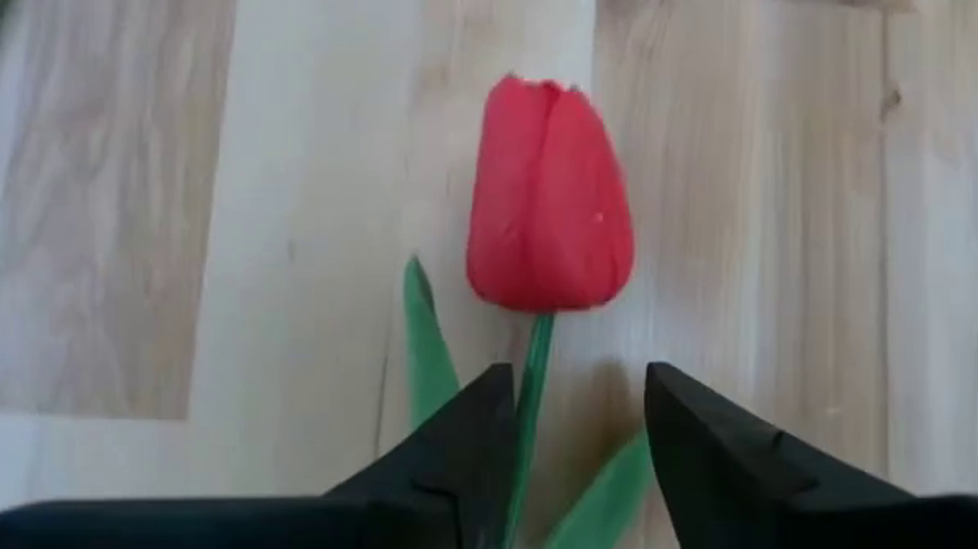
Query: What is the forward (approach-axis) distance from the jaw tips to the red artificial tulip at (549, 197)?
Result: 5 millimeters
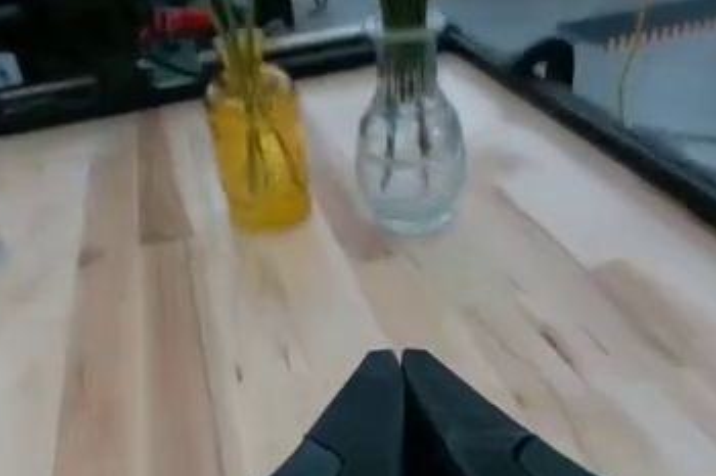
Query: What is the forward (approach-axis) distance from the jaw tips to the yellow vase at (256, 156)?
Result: 343 millimeters
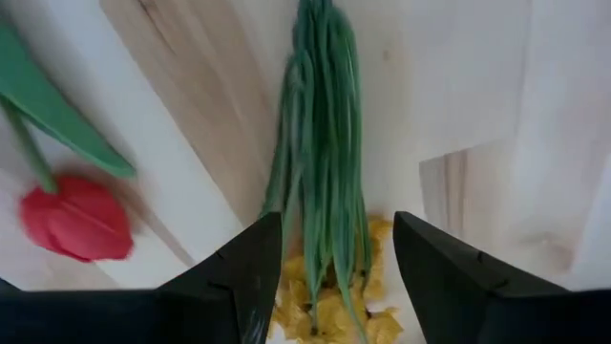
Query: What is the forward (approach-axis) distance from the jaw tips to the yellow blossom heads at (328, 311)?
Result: 28 millimeters
